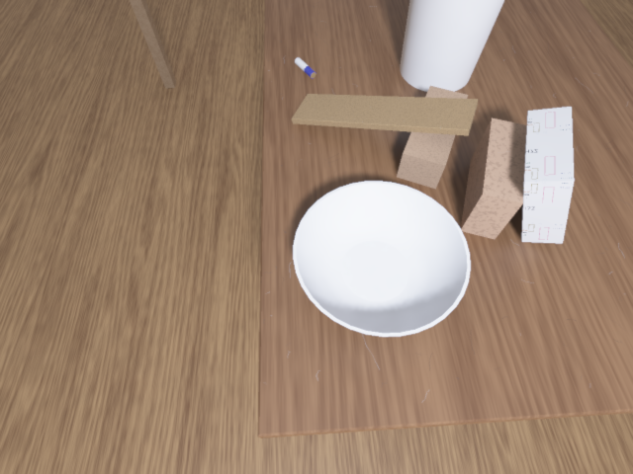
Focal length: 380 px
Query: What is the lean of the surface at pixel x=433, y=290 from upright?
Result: 45°
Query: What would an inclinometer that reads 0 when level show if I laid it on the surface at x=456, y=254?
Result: 62°
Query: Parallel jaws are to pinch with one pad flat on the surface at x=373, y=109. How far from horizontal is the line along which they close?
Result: 75°
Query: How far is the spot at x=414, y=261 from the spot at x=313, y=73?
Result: 33.8 centimeters
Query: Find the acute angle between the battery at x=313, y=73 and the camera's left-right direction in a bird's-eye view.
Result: 55°
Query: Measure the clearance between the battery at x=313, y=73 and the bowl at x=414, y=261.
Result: 25.1 centimeters
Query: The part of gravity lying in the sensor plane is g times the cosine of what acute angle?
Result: 59°
